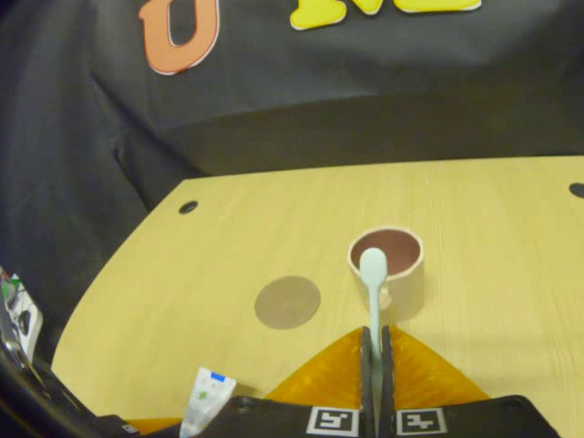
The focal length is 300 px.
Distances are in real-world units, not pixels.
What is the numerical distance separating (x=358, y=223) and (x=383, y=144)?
0.736 feet

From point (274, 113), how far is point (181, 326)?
0.494m

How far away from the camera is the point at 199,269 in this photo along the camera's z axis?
49.0 centimetres

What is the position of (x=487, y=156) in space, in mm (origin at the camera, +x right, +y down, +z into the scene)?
(397, -148, 496)

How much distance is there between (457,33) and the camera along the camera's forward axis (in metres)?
0.344

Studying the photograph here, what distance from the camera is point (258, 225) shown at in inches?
21.55

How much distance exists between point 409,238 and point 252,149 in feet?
1.670

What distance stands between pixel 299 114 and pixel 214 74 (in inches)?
9.47

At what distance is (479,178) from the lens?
46.1 centimetres

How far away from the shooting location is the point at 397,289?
0.836 feet

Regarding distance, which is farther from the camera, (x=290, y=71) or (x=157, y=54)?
(x=157, y=54)

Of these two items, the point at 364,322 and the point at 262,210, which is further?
the point at 262,210

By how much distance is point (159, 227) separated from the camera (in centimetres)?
66.5

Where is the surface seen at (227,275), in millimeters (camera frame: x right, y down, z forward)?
(-108, 100, 460)

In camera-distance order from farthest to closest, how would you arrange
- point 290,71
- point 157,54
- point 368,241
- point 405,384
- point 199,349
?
point 157,54 → point 290,71 → point 199,349 → point 368,241 → point 405,384

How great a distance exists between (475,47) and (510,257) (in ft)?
1.327

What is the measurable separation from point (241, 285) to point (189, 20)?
26.17 inches

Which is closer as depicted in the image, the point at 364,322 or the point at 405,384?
the point at 405,384

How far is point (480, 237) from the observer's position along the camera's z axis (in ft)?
1.158

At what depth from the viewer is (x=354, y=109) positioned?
1.744ft

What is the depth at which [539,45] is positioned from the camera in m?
0.277

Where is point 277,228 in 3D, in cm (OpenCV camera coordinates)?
(-2.6, 1.8, 52.3)

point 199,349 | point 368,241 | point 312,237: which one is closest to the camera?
point 368,241
